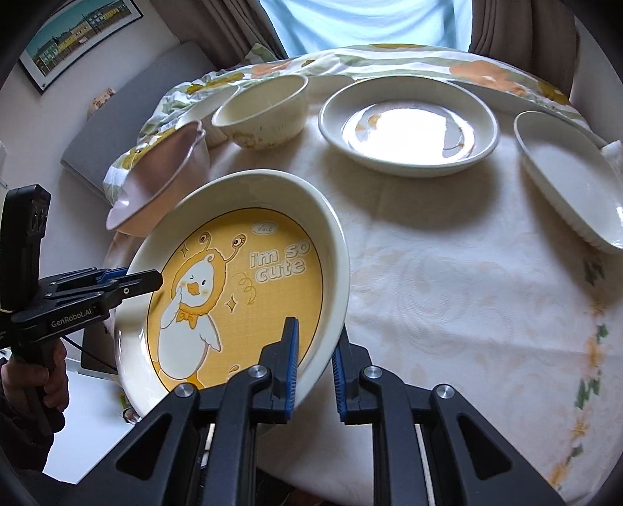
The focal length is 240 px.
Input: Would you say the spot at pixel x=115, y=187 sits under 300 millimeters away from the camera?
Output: No.
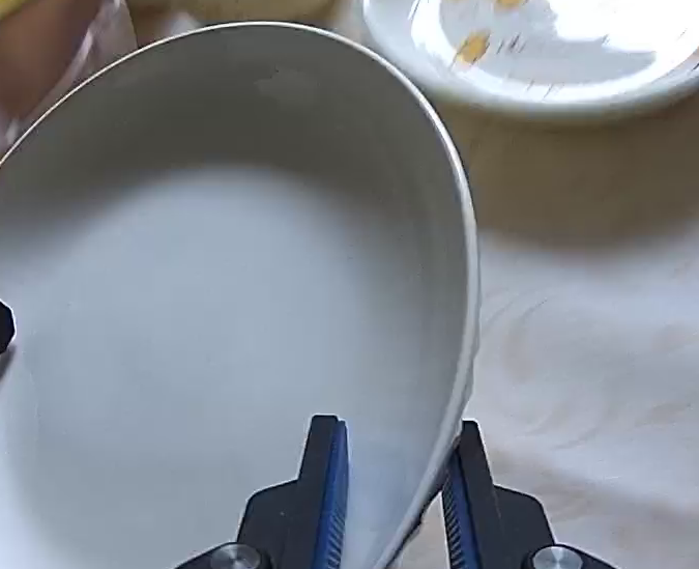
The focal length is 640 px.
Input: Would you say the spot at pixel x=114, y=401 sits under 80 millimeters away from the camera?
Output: No.
